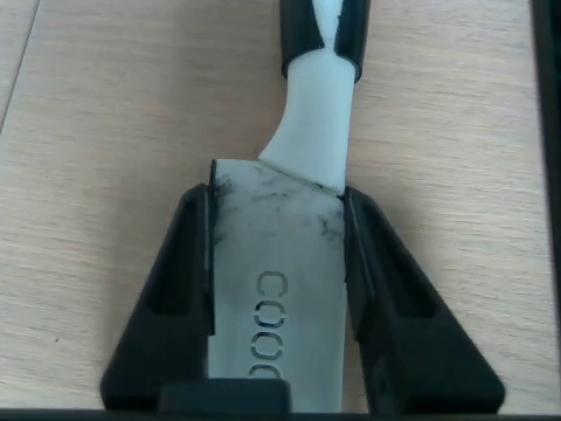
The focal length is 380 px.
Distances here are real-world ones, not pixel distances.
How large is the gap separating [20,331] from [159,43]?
12.7 cm

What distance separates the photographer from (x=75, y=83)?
0.508ft

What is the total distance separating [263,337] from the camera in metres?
0.114

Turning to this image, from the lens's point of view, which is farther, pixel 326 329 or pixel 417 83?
pixel 417 83

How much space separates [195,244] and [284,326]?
38mm

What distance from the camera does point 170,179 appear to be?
0.149m

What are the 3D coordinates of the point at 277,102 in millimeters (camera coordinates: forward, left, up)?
(158, 2, 45)

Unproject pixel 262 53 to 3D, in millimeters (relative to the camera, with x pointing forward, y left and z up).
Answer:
(163, 8, 67)

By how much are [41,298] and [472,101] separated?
187 mm

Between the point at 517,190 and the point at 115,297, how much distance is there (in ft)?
0.527

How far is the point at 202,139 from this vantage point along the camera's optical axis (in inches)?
6.07

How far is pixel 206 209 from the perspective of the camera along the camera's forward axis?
11.4 cm

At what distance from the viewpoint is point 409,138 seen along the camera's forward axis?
0.534ft

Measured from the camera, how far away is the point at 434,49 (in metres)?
0.167

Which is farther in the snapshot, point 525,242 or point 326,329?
point 525,242

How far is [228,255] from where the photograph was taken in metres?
0.117
